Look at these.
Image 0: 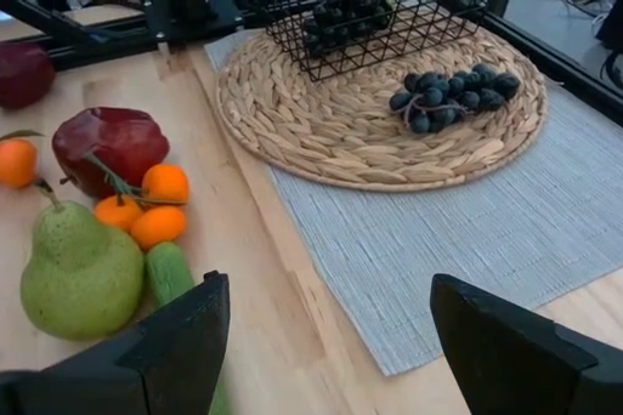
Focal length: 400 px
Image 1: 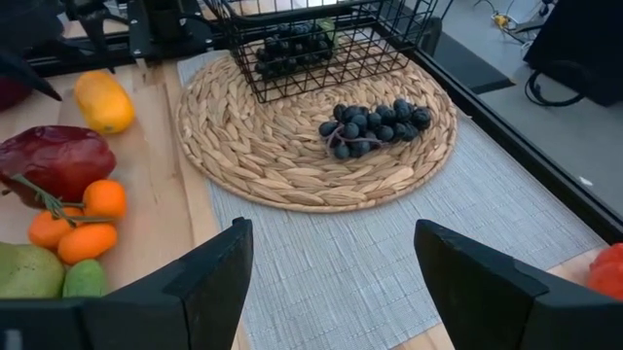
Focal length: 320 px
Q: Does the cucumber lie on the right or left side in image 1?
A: left
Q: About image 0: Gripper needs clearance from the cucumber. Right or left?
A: right
